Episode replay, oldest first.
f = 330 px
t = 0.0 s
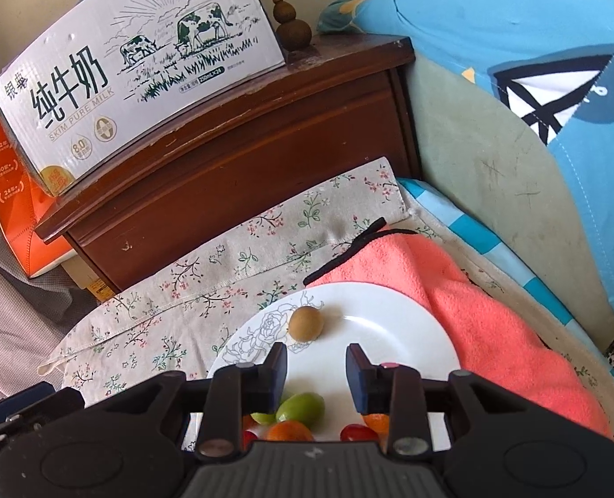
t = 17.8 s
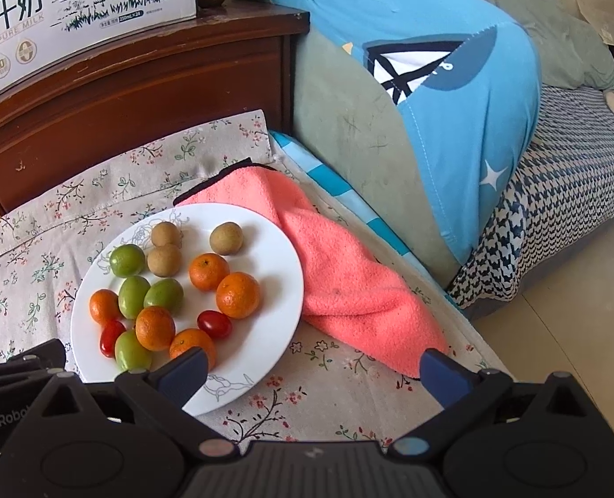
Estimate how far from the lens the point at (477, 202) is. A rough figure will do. About 0.23 meters.
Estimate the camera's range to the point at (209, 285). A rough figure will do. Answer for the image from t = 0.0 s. About 0.37 meters.
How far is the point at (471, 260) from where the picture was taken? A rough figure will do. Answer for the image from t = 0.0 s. I'd estimate 0.28 meters.
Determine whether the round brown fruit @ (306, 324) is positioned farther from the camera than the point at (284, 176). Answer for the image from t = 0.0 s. Nope.
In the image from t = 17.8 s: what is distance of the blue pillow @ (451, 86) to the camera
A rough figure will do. It's roughly 0.20 meters from the lens.
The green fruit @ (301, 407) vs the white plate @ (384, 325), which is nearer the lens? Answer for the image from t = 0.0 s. That's the green fruit.
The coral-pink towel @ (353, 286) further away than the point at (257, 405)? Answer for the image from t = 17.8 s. Yep.
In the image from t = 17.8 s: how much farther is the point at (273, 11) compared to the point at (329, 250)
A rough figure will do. Around 0.07 meters, I think.
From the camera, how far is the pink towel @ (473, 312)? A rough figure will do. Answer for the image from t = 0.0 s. 0.21 meters, roughly.
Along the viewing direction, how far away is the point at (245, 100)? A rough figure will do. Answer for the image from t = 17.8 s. The point at (245, 100) sits about 0.41 meters away.
